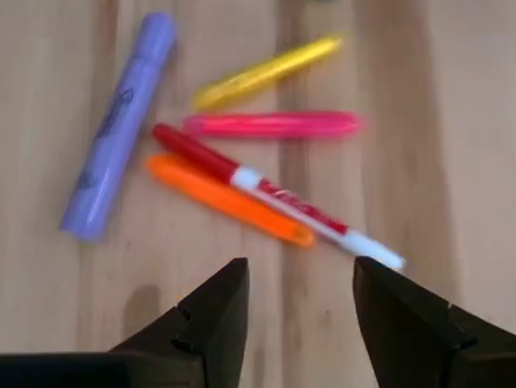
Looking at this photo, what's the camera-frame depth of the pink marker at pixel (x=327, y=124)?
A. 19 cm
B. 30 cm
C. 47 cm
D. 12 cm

A

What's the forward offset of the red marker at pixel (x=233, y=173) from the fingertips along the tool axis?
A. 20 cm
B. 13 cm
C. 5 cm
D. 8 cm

D

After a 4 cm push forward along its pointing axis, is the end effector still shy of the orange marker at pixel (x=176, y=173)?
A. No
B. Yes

B

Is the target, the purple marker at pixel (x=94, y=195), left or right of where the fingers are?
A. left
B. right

A

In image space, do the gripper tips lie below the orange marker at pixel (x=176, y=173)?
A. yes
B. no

A

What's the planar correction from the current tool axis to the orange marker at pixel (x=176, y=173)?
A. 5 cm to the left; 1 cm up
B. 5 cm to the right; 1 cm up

A

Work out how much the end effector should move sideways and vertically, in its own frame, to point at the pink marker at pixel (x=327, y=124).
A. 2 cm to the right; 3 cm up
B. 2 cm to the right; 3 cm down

A

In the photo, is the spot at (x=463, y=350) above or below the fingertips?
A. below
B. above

A

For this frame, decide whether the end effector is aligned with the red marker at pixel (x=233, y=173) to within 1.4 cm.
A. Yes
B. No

B

